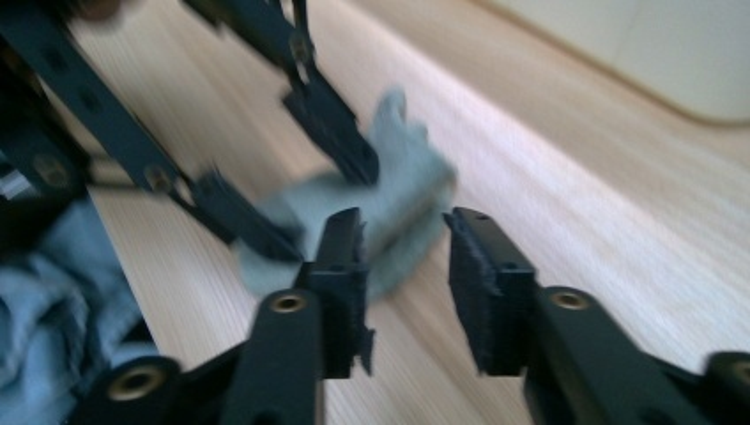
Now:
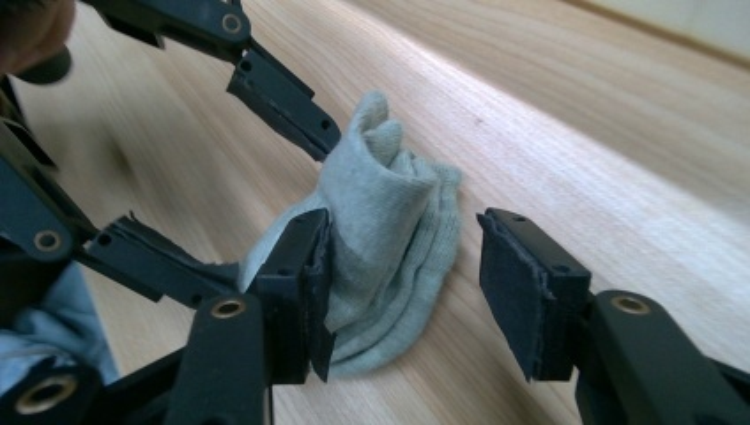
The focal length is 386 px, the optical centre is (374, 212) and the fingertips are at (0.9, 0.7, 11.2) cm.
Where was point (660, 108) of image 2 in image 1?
[590, 119]
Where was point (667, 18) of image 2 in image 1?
[601, 55]
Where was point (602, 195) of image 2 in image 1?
[543, 177]
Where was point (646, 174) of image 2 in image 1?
[574, 163]
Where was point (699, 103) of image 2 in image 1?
[616, 119]
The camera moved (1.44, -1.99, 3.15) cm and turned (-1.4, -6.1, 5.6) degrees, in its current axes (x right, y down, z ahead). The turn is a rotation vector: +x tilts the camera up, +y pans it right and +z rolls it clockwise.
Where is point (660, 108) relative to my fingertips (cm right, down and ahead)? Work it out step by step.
Match in image 1: (590, 119)
Lens distortion: small
Without the rotation = (590, 119) rotated by (1.4, 6.1, -5.6) degrees = (638, 78)
Parallax in y = 78 − 108 = -30 px
Pixels from centre = 78 − 212 = -134 px
Depth = (focal length × move down − pixels from centre × move ahead) ÷ parallax = (386 × (-1.99) − (-134) × 3.15) ÷ (-30) = (-768.14 − (-422.1)) ÷ (-30) = -346.04 ÷ (-30) = 11.5 cm
Right of the camera = (x − centre x) × depth ÷ focal length = (660 − 374) × 11.5 ÷ 386 = 8.5 cm
Down from the camera = (y − centre y) × depth ÷ focal length = (108 − 212) × 11.5 ÷ 386 = -3.1 cm
From the fingertips = (right, down, depth) − fingertips = (8.5, -3.1, 11.5) − (0.9, 0.7, 11.2) = (7.6, -3.8, 0.3) cm
If I closed now, would that point be between the fingertips? no
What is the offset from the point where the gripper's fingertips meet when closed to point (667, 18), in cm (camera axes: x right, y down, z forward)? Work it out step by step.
Match in image 1: (601, 55)
Lens distortion: small
Without the rotation = (601, 55) rotated by (1.4, 6.1, -5.6) degrees = (644, 7)
Parallax in x = 644 − 667 = -23 px
Pixels from centre = 644 − 374 = 270 px
Depth = (focal length × move right − pixels from centre × move ahead) ÷ parallax = (386 × 1.44 − 270 × 3.15) ÷ (-23) = (555.84 − 850.5) ÷ (-23) = -294.66 ÷ (-23) = 12.8 cm
Right of the camera = (x − centre x) × depth ÷ focal length = (667 − 374) × 12.8 ÷ 386 = 9.7 cm
Down from the camera = (y − centre y) × depth ÷ focal length = (18 − 212) × 12.8 ÷ 386 = -6.4 cm
From the fingertips = (right, down, depth) − fingertips = (9.7, -6.4, 12.8) − (0.9, 0.7, 11.2) = (8.8, -7.1, 1.6) cm
If I closed now, would that point be between the fingertips? no
